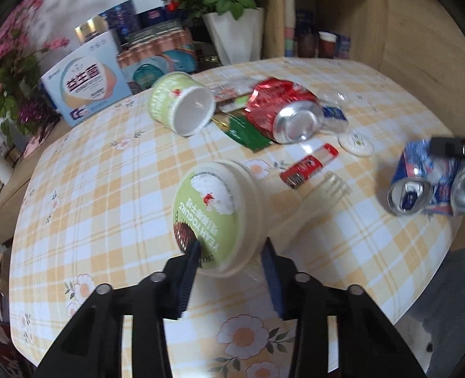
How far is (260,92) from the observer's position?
0.765 ft

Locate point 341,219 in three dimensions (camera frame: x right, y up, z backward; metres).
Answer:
(0.108, -0.030, -0.163)

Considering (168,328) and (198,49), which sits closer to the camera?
(168,328)

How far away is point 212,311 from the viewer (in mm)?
129

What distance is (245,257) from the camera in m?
0.106

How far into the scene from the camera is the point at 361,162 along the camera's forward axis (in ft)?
0.662

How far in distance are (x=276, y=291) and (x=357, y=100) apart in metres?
0.401

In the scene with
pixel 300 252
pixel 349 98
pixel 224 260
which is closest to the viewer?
pixel 224 260

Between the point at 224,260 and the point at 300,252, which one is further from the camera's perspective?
the point at 300,252

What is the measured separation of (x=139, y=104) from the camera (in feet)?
1.147

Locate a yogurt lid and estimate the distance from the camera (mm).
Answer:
[215, 218], 109 mm

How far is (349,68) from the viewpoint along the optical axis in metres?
0.423

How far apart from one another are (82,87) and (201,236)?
61.4 cm

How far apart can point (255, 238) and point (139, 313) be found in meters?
0.074

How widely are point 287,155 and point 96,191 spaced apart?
0.260m

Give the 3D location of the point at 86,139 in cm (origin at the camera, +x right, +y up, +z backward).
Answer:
(-32.0, 11.2, -31.1)

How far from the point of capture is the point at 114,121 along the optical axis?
1.073 ft

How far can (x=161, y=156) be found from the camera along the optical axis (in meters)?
0.238
